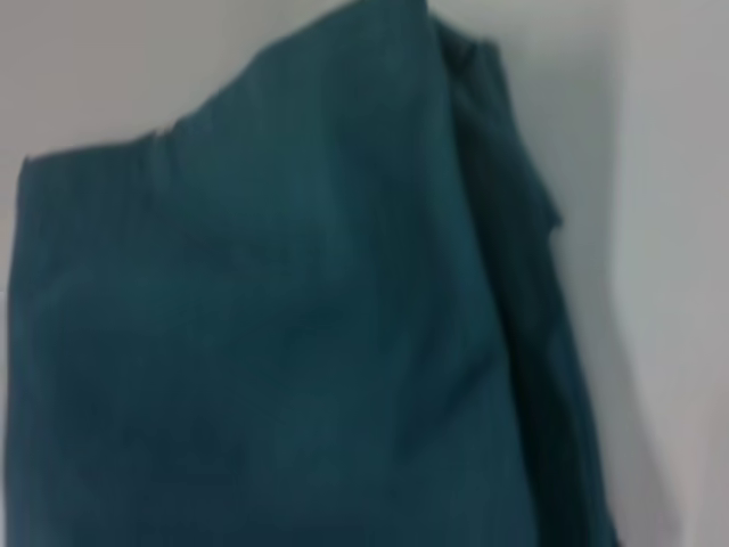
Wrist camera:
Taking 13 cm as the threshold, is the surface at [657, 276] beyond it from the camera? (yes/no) Yes
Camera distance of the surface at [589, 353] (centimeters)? 26.4
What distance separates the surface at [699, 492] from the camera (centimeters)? 23.8
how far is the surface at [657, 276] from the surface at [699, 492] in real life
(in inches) 3.1
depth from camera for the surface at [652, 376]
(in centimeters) 25.4
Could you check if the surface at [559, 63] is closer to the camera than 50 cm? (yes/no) Yes
